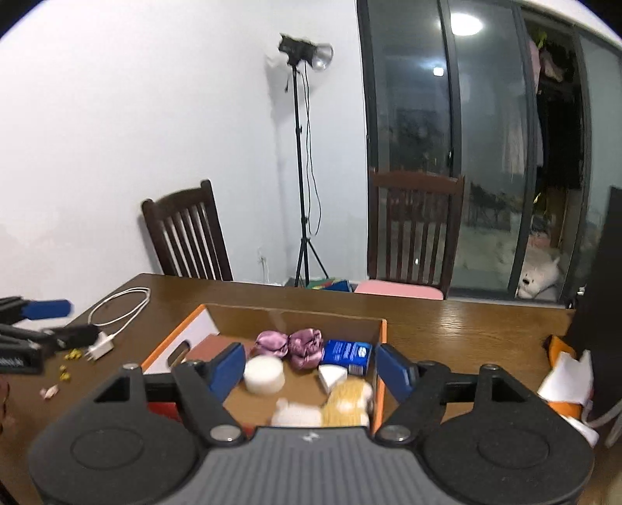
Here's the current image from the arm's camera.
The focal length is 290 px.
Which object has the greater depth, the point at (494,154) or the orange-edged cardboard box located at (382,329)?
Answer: The point at (494,154) is further.
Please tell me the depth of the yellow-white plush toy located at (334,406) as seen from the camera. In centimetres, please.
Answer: Roughly 31.3 cm.
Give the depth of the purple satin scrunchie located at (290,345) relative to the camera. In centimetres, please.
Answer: Its depth is about 44.8 cm.
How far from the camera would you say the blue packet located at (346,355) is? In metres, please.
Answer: Roughly 0.428 m.
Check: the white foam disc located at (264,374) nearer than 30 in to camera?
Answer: yep
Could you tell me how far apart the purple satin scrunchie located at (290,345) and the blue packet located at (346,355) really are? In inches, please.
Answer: That's roughly 3.5 in.
